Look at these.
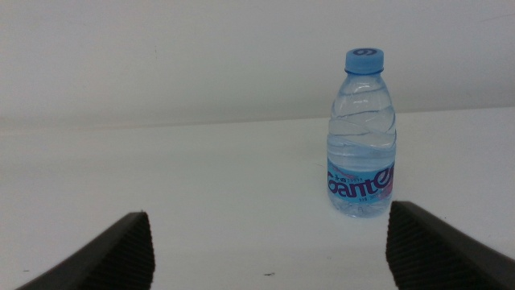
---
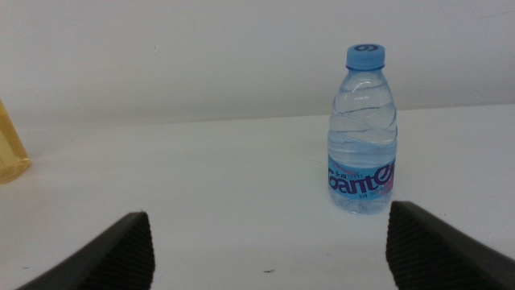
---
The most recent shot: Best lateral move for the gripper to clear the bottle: left.
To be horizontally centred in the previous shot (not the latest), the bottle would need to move left.
